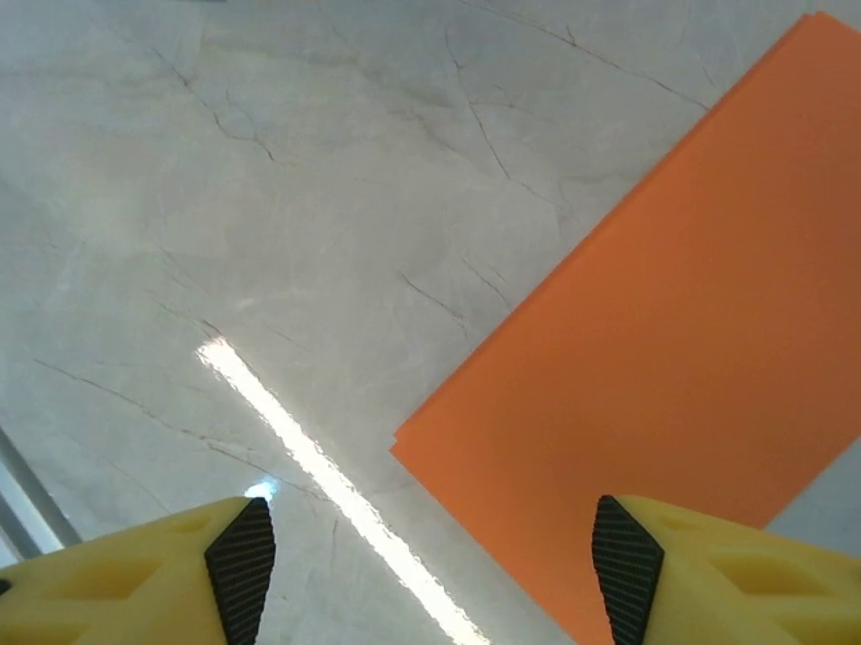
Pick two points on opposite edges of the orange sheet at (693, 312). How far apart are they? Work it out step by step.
Real size ≈ 9.7 cm
Edge pixels: (602, 223), (836, 454)
Apparent size = √((836 - 602)² + (454 - 223)²) = 329 px
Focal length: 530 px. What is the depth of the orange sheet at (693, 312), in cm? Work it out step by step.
Depth = focal length × real size / apparent size = 530 × 9.7 / 329 = 15.6 cm
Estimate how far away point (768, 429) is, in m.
0.157
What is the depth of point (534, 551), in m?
0.166
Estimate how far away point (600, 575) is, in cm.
9.1
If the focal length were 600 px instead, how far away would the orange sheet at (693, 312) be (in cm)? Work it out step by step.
Depth = focal length × real size / apparent size = 600 × 9.7 / 329 = 17.7 cm
